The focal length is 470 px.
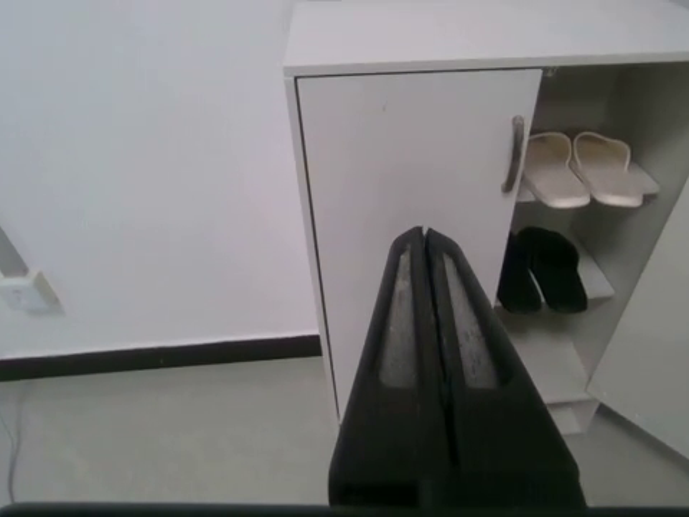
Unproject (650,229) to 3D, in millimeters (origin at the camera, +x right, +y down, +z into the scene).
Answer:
(421, -41, 609)

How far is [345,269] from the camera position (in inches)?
21.57

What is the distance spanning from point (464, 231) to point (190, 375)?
73.8cm

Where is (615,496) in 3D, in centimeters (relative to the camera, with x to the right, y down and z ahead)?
(48.5, 42.7, 79.2)

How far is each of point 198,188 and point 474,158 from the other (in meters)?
0.480

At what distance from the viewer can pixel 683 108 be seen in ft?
1.744

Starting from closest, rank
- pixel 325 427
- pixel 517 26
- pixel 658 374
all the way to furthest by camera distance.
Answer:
1. pixel 517 26
2. pixel 658 374
3. pixel 325 427

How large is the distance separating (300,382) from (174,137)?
1.783 ft

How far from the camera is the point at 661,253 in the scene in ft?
1.877

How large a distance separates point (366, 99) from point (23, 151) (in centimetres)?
58.1

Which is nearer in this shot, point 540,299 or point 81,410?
point 540,299

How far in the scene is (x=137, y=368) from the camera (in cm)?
104.0

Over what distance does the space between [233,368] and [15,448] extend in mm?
419

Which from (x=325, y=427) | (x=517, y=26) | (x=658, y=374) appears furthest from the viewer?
(x=325, y=427)

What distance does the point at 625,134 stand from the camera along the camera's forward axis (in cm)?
66.5

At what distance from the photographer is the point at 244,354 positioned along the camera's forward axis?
1030 mm

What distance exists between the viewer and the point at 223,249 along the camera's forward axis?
861mm

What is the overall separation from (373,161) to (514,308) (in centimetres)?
35.6

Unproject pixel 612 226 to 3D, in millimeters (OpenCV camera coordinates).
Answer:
(425, -51, 710)

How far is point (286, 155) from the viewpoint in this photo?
0.743 m

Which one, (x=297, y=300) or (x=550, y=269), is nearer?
(x=550, y=269)

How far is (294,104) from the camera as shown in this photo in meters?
0.416

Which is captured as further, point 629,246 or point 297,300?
point 297,300
